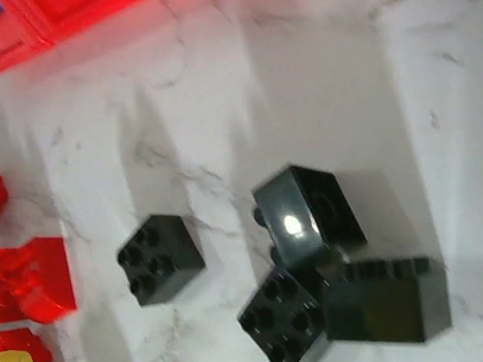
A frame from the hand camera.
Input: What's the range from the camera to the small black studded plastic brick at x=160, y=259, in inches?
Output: 8.2 in
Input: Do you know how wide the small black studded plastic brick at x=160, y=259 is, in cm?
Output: 3.8 cm
